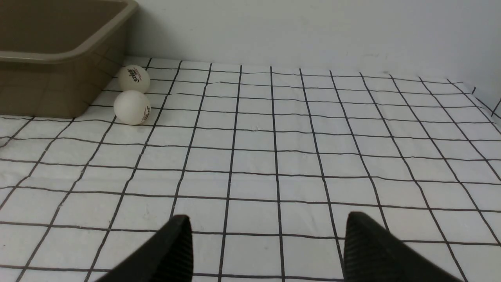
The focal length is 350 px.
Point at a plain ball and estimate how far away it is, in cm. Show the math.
Pixel: (131, 105)
Edges: (132, 90), (132, 124)
Apparent span = 124 - 90 = 34 px
True span ≈ 4.0 cm
Depth = focal length * true span / apparent span = 350 * 4.0 / 34 = 41.2 cm
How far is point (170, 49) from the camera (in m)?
0.57
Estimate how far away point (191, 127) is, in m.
0.43
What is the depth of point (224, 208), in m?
0.33
